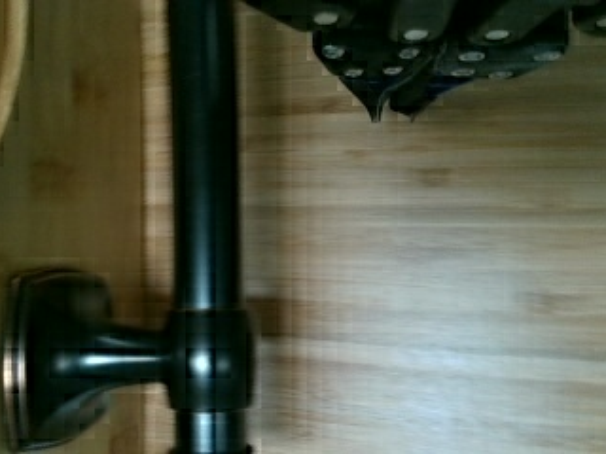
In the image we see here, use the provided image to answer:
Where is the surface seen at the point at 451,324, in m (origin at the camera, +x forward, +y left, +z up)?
(0.209, -0.052, -0.034)

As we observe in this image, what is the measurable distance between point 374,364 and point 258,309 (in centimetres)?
4.8

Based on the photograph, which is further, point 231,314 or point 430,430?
point 430,430

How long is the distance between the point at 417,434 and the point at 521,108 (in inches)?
4.74

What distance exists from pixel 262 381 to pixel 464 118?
0.12 metres

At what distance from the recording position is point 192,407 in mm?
160

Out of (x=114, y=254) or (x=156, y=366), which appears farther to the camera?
(x=114, y=254)

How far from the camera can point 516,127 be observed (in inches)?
8.25

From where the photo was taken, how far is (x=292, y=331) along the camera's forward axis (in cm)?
22.1

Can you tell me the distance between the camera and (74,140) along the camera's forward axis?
0.19 m

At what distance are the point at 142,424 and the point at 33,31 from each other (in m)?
0.15

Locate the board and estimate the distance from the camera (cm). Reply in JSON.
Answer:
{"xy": [453, 284], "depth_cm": 21.0}

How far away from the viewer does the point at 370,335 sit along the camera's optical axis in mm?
215

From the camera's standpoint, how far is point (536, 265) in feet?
0.67

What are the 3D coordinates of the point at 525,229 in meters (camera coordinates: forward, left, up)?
(0.206, -0.077, -0.001)

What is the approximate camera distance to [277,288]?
8.83 inches

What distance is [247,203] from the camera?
0.23 metres

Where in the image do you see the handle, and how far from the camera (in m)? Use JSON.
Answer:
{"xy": [205, 190], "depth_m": 0.168}
